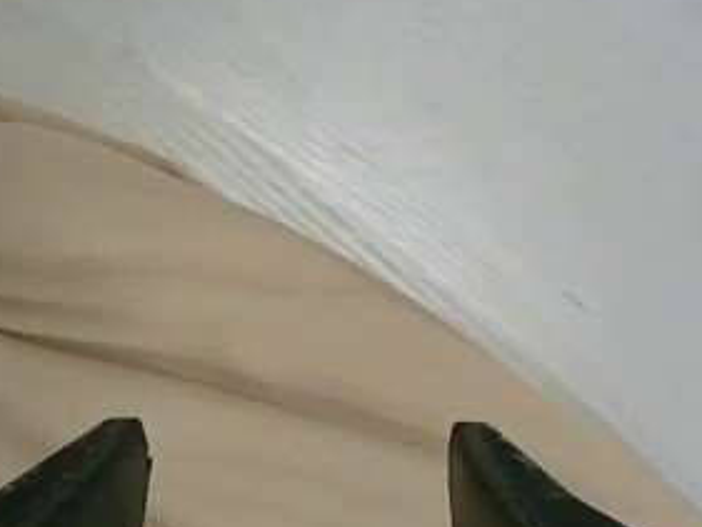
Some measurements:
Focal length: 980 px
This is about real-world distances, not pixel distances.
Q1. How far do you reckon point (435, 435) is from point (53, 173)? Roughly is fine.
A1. approx. 13 cm

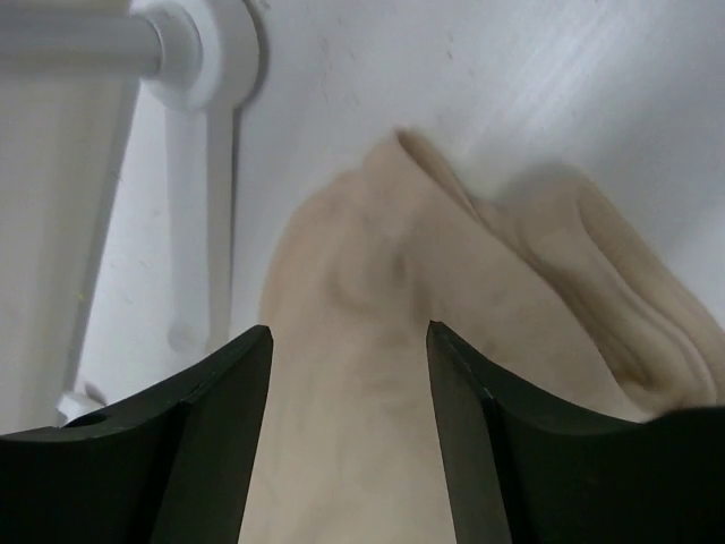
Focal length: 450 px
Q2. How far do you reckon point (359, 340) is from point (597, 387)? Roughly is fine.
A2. approx. 13 cm

